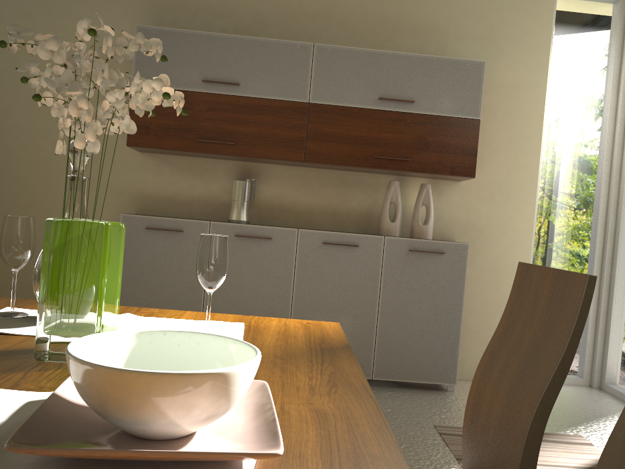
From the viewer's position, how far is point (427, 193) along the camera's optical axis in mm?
4112

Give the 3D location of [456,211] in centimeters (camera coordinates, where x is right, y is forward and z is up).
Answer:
(105, 432, 17)

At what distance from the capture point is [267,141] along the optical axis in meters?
3.91

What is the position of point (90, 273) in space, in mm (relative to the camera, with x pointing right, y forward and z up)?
(-384, 1037, -68)

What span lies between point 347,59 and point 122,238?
3.08m

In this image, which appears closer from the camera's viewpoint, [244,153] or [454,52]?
[244,153]

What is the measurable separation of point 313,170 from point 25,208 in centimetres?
204

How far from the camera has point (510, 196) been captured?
433cm

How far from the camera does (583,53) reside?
4.45 m

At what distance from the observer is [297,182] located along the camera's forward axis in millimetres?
4271

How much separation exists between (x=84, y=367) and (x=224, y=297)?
3.31 metres

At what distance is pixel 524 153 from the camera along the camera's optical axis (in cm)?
433

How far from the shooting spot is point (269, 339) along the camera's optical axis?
139 cm

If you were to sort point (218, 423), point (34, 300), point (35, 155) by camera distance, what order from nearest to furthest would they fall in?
point (218, 423), point (34, 300), point (35, 155)

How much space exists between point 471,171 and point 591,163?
117cm

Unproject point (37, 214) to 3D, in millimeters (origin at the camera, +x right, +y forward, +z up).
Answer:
(-1925, 4203, 143)

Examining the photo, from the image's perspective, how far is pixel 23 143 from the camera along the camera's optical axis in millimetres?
4188

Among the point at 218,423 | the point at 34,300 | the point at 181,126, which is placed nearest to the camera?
the point at 218,423

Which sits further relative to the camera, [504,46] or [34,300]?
[504,46]

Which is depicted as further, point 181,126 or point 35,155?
point 35,155

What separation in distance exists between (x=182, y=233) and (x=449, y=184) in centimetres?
193

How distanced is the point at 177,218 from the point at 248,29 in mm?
1459

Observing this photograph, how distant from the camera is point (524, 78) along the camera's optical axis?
4.32 m
